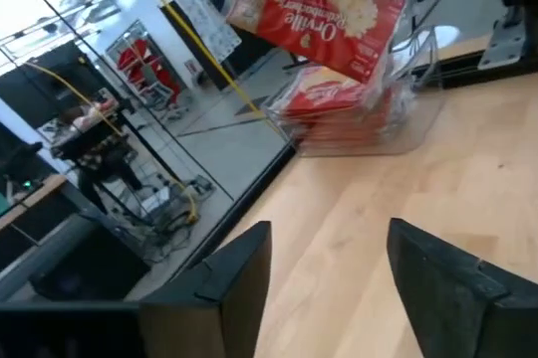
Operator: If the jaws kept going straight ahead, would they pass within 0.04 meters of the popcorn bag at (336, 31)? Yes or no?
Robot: No
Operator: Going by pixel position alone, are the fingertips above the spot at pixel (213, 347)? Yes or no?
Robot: Yes.
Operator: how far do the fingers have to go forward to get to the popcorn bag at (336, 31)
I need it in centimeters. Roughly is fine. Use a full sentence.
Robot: Counting only the direction the gripper points, the popcorn bag at (336, 31) is ahead of the jaw tips by 27 centimeters.
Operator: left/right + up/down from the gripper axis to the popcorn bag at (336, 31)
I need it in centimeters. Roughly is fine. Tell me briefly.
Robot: Move 3 centimeters right and 9 centimeters up.
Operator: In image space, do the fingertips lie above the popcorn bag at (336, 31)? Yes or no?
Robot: No.
